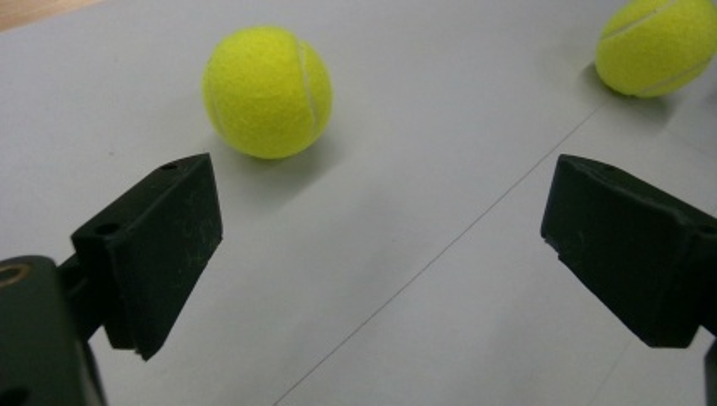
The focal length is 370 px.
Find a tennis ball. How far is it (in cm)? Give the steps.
Location: (264, 80)
Opposite edges: (267, 27), (267, 158)
Size in the image = 158 − 27 = 131 px
Real size ≈ 6.1 cm
Distance from the camera = focal length × real size / size in the image = 370 × 6.1 / 131 = 17.2 cm
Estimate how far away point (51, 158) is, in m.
0.200
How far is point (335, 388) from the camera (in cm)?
15.6
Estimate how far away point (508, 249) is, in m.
0.198
